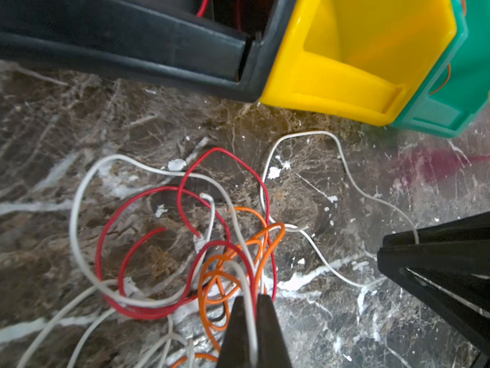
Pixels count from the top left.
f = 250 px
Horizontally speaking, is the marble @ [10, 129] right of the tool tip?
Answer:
No.
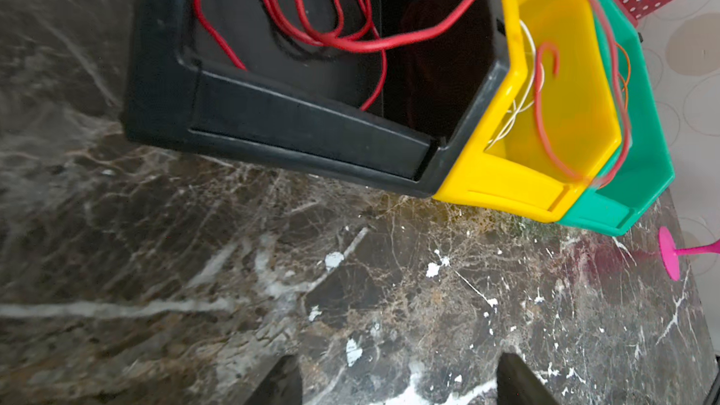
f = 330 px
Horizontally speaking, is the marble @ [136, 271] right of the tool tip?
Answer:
No.
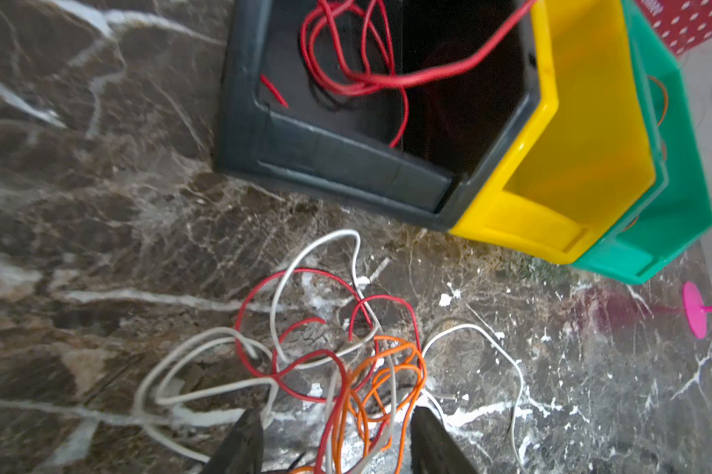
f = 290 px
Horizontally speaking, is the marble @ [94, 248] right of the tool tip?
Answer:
No.
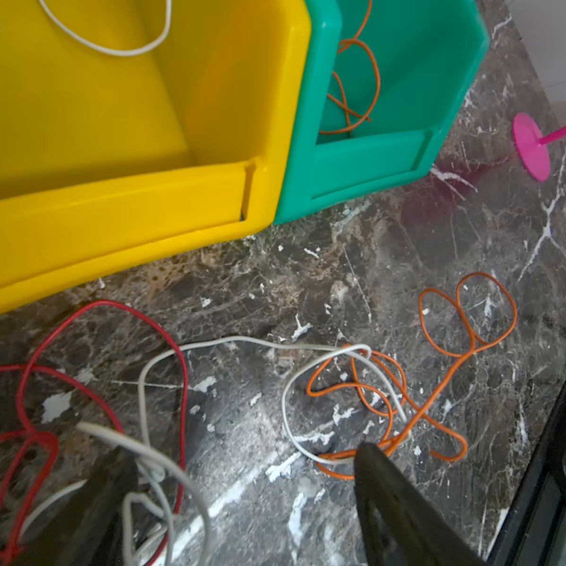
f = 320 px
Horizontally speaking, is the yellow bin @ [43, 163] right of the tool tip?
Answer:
No.
